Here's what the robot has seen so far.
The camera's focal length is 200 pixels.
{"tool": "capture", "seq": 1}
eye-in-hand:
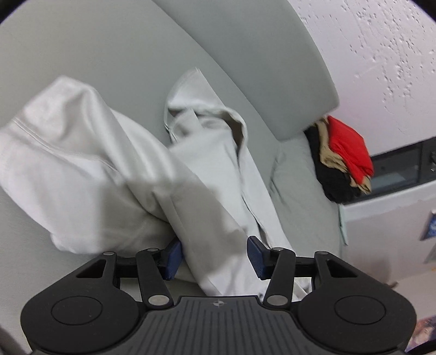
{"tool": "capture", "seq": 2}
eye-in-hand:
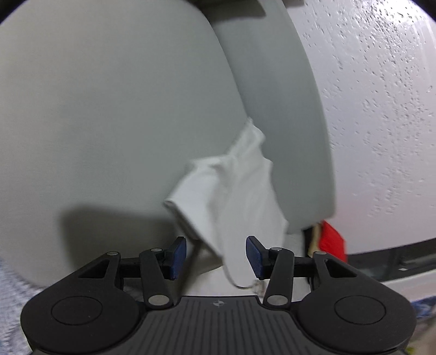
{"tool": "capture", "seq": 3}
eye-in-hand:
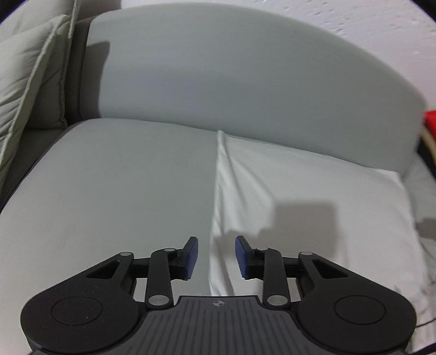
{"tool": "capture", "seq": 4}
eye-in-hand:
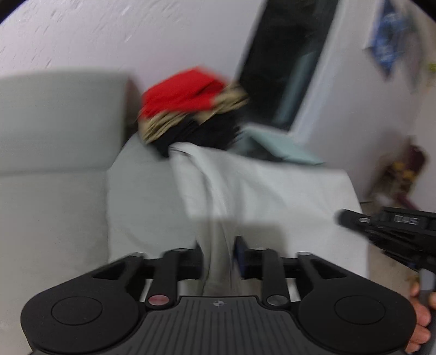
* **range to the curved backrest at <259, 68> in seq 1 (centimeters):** 42.4
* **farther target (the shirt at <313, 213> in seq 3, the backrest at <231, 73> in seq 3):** backrest
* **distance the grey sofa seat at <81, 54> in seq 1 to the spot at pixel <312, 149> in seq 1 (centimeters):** 59.9
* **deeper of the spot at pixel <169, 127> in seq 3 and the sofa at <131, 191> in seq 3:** spot at pixel <169, 127> in seq 3
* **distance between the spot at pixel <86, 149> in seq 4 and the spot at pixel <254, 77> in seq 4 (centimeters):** 57.5
